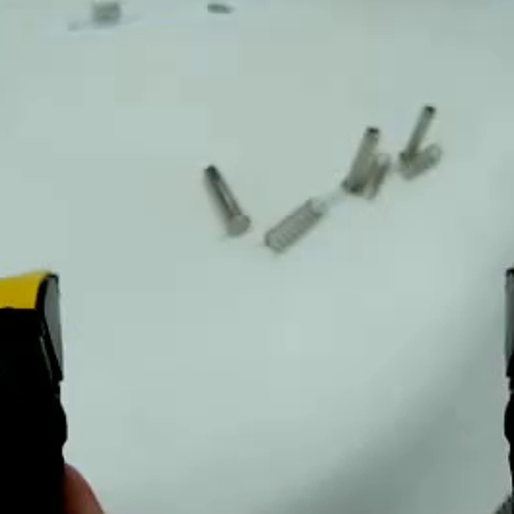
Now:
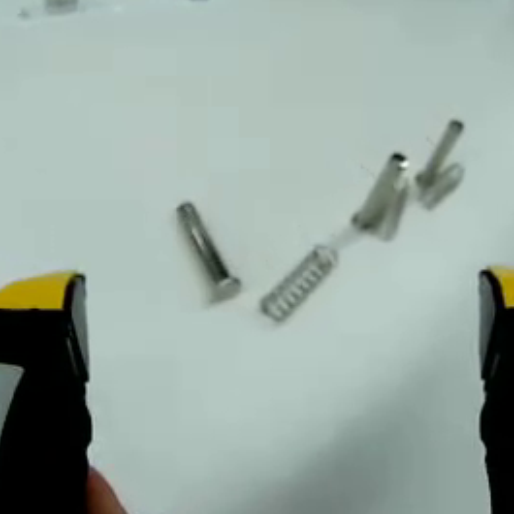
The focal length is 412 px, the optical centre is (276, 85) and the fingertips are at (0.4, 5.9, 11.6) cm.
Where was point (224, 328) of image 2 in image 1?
[235, 257]
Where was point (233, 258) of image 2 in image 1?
[245, 206]
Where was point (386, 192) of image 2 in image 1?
[368, 163]
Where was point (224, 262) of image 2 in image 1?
[238, 206]
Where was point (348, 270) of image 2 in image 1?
[335, 219]
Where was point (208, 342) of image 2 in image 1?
[223, 268]
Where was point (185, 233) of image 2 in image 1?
[209, 186]
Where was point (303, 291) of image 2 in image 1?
[298, 231]
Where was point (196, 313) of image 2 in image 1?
[215, 244]
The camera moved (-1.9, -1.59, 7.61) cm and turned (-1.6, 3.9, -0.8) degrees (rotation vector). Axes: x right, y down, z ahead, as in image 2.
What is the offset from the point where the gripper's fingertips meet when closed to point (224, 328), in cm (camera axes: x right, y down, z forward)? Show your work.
Match in image 1: (235, 257)
Lens distortion: too large to triangulate
Depth by eye ≈ 17.1 cm
Right of the camera ≈ -2.5 cm
Down from the camera ≈ 11.6 cm
From the fingertips = (right, down, depth) − fingertips = (-2.5, 11.6, 17.1) − (0.4, 5.9, 11.6) = (-2.9, 5.7, 5.5) cm
If I closed now, would that point be between the fingertips? no
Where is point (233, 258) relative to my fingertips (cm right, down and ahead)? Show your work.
Match in image 1: (245, 206)
Lens distortion: too large to triangulate
Depth by eye ≈ 20.7 cm
Right of the camera ≈ -2.3 cm
Down from the camera ≈ 9.3 cm
From the fingertips = (right, down, depth) − fingertips = (-2.3, 9.3, 20.7) − (0.4, 5.9, 11.6) = (-2.7, 3.4, 9.1) cm
If I closed now, would that point be between the fingertips? no
